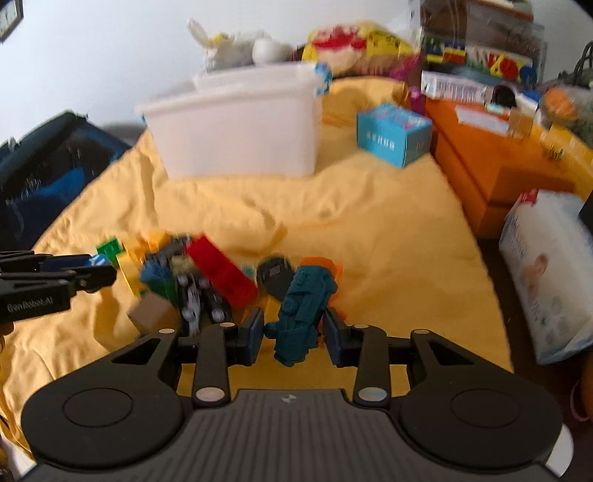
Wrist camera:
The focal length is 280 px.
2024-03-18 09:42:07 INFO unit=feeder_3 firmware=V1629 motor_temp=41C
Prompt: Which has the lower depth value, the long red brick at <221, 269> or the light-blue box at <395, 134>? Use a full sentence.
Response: Between the long red brick at <221, 269> and the light-blue box at <395, 134>, the one that comes first in depth is the long red brick.

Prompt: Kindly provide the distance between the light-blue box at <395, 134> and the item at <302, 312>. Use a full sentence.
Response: The vector from the light-blue box at <395, 134> to the item at <302, 312> has a length of 34.8 cm.

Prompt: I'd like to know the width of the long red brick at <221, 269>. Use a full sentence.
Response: The true width of the long red brick at <221, 269> is 2.5 cm.

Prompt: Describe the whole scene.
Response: A black gripper reaches over a table covered with a cloth, with a small pile of colourful toys and blocks in front of it. A big plastic tub and a small box stand further back. Bags, containers and other household items are gathered around the far and right sides.

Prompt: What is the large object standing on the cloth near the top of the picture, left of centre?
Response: A white plastic tub

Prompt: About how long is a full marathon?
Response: About 42.2 kilometres

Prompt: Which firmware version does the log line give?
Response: V1629

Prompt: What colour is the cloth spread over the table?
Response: Yellow

